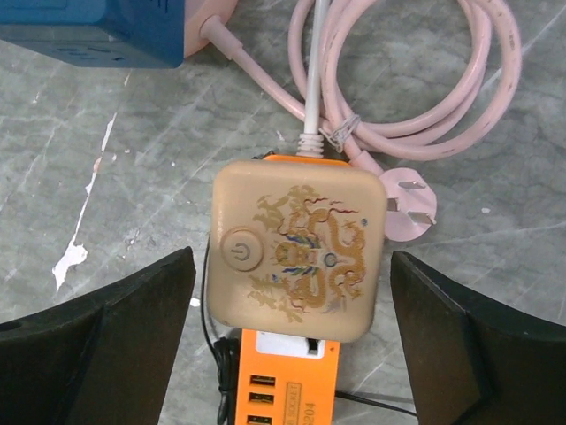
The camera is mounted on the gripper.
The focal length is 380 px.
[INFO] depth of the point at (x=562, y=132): 18.5 cm.
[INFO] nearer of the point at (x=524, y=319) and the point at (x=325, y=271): The point at (x=524, y=319).
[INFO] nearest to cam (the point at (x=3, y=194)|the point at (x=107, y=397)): The point at (x=107, y=397).
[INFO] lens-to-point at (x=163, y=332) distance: 12.2 cm.
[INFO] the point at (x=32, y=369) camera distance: 6.6 cm.
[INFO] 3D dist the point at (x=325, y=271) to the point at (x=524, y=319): 5.7 cm.
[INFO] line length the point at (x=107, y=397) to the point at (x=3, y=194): 21.1 cm.
